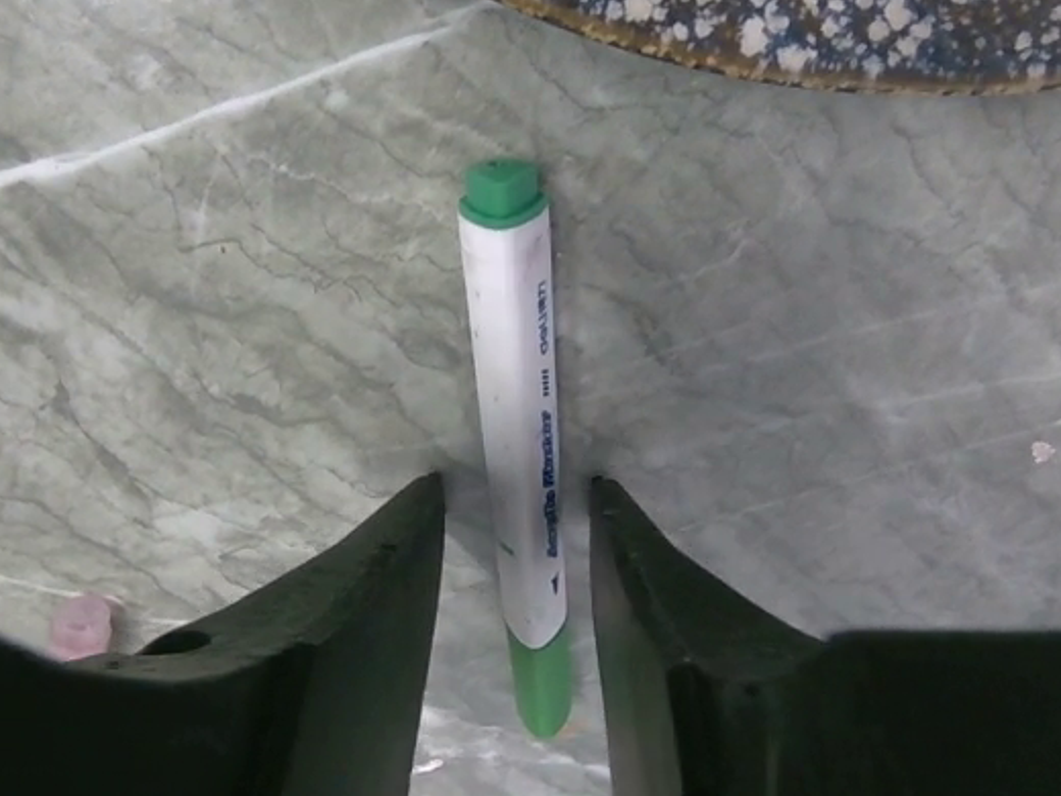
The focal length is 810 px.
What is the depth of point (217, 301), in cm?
13.0
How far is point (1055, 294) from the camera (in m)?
0.129
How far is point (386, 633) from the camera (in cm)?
10.2
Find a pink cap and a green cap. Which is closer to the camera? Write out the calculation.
Pink cap: pixel (80, 625), depth ≈ 16.4 cm
Green cap: pixel (500, 186), depth ≈ 11.2 cm
Comparison: 11.2 < 16.4
Closer to the camera: green cap
